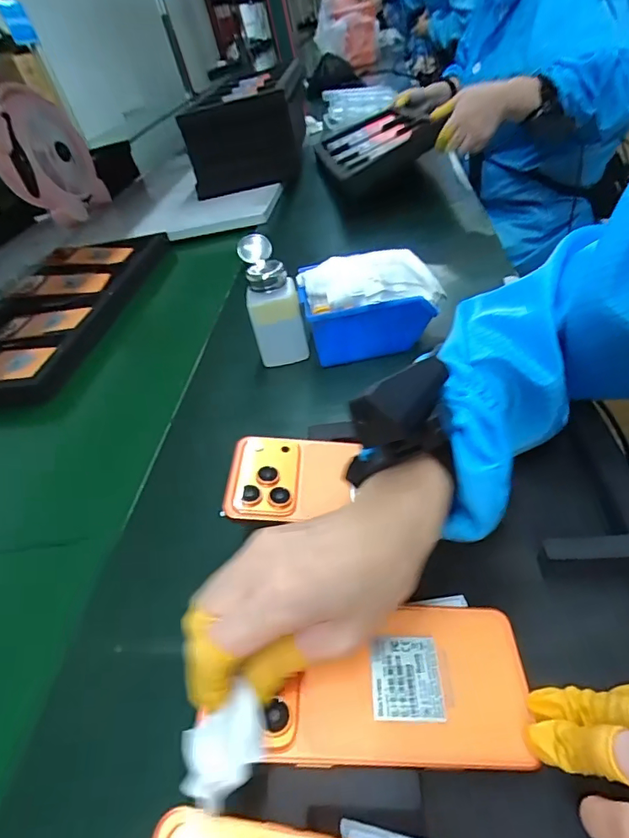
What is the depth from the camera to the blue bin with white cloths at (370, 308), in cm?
51.4
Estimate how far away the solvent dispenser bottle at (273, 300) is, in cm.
51.3
